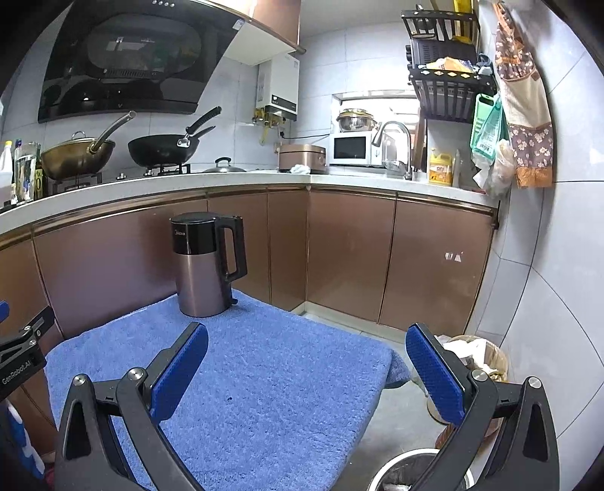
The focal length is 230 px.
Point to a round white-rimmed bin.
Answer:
(419, 472)

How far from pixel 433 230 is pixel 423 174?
0.635m

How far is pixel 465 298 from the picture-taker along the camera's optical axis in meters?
0.855

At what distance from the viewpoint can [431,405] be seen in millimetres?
665

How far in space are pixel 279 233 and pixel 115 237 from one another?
69.6 centimetres

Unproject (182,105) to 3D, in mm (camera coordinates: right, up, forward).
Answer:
(-638, 784, 886)

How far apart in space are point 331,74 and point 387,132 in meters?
0.660

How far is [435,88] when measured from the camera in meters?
0.723

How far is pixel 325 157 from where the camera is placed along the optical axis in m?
1.484

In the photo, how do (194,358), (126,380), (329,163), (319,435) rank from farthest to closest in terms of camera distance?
(329,163) → (319,435) → (194,358) → (126,380)

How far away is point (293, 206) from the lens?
1.076 m

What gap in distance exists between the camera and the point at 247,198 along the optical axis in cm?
82.6

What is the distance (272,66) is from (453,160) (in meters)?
1.330

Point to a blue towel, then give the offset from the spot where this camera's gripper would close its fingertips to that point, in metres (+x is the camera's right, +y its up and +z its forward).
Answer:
[245,378], offset (-0.105, -0.170, 0.223)

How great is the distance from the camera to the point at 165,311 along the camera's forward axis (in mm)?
517

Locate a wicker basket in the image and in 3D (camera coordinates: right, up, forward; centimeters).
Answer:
(491, 359), at (68.5, -37.8, 59.8)

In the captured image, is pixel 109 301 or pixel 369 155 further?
pixel 369 155

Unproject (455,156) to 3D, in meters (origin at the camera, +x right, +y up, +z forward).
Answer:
(0.890, 0.606, 1.094)

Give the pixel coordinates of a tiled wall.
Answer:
(547, 302)

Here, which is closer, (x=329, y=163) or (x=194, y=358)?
(x=194, y=358)

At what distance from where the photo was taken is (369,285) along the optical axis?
110.6 centimetres

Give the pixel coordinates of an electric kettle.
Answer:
(204, 264)
